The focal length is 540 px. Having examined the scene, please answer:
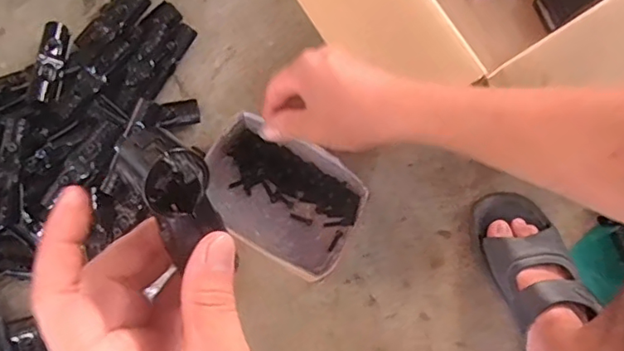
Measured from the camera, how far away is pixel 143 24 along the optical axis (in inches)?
29.53

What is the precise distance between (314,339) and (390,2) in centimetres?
42.5

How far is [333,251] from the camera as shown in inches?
28.20

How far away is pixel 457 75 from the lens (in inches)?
24.74

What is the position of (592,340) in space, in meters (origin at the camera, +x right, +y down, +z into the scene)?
(0.288, 0.169, 0.557)

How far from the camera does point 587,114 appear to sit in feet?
1.04

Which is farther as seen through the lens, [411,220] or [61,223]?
[411,220]

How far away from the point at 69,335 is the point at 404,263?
54.9 cm

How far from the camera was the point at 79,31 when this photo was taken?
2.562 feet

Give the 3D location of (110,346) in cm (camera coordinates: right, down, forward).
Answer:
(-8.7, 7.3, 22.6)

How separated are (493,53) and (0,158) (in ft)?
2.18

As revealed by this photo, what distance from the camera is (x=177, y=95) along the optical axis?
2.499ft

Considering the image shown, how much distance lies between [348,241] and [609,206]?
413mm

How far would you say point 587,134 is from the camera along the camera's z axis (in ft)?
1.05

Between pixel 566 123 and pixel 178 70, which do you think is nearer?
pixel 566 123

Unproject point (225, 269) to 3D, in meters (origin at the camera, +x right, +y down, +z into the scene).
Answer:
(-0.040, 0.044, 0.247)

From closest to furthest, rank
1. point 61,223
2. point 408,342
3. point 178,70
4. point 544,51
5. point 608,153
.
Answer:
1. point 61,223
2. point 608,153
3. point 544,51
4. point 408,342
5. point 178,70

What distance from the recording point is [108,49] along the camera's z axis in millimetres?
728

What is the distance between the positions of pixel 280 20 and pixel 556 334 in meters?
0.55

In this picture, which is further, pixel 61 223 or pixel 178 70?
pixel 178 70

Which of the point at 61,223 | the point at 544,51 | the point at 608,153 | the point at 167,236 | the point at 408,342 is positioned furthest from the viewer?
the point at 408,342

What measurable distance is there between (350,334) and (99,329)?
1.657 ft

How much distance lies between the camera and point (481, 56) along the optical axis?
0.77 metres
